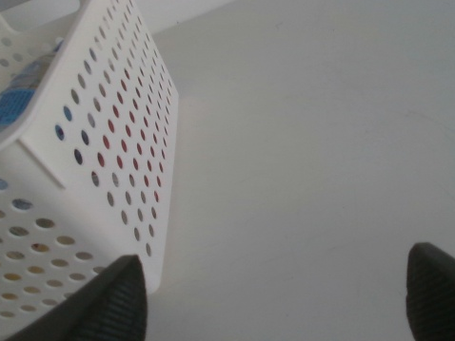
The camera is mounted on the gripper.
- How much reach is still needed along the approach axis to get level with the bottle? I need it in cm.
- Around 17.3 cm to go.
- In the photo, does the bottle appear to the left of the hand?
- yes
